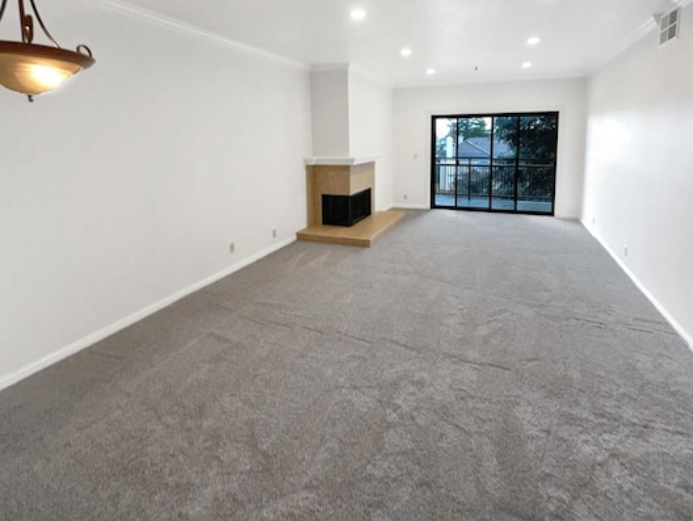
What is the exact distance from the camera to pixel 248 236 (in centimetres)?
534

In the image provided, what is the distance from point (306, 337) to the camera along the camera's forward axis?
3.40 meters

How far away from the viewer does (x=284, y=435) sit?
2324 millimetres

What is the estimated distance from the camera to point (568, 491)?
1915 millimetres

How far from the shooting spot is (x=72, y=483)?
6.67 feet

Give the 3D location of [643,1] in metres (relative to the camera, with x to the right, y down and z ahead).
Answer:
(2.41, -2.10, 3.44)

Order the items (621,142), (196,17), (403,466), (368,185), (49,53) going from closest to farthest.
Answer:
(49,53) → (403,466) → (196,17) → (621,142) → (368,185)

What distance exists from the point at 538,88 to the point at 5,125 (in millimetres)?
7841

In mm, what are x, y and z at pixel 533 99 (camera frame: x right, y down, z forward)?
(3394, -2935, 7787)

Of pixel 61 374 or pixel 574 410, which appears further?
pixel 61 374

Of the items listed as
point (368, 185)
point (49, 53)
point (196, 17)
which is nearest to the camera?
point (49, 53)

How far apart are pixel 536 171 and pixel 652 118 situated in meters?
4.59

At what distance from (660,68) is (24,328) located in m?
5.39

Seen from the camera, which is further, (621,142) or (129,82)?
(621,142)

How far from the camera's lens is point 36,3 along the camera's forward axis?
8.99 ft

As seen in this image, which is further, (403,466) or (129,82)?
(129,82)

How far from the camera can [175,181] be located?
4.08 meters

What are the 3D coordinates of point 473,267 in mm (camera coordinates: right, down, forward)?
(1485, 71, 5133)

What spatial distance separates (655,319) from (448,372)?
2009 millimetres

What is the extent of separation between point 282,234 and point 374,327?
2.92 metres

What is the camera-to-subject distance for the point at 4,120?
8.71 feet

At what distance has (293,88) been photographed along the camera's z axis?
235 inches

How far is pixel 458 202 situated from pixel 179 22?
6.67 metres
